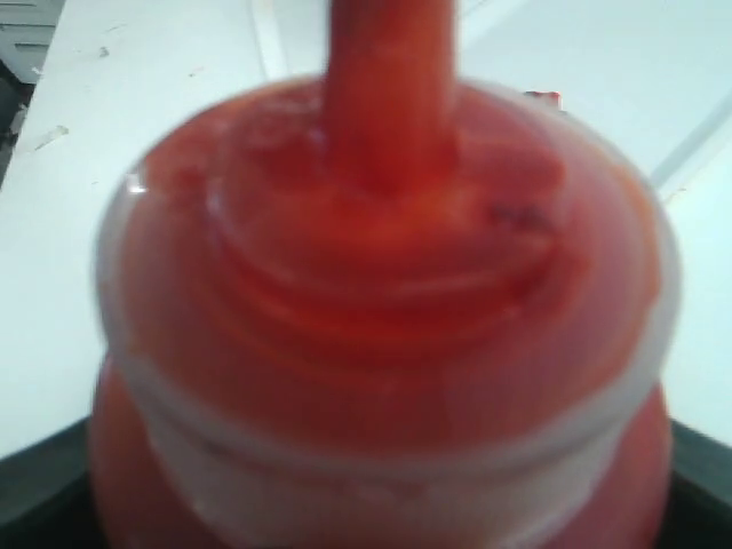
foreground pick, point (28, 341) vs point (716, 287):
Point (716, 287).
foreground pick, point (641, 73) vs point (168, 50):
Point (641, 73).
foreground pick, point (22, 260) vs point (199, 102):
Point (22, 260).
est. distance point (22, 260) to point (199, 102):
15.8 centimetres.
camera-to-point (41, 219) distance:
35.9 centimetres.
